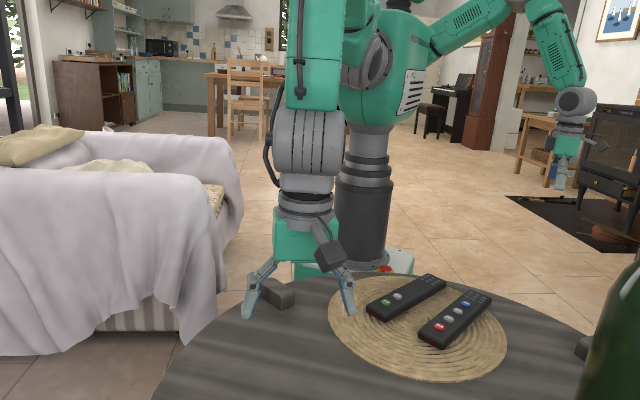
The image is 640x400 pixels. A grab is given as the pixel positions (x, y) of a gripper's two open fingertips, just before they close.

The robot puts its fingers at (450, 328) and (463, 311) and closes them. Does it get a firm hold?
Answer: No

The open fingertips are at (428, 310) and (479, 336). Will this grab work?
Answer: Yes

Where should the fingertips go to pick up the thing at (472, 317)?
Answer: [[438, 308], [482, 328]]

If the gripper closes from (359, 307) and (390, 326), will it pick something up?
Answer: No

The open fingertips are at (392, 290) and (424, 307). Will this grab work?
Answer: Yes

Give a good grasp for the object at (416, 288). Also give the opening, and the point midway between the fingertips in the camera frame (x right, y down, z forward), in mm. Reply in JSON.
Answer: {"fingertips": [[388, 290], [428, 308]], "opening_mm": 79, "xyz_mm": [157, 177, 729]}

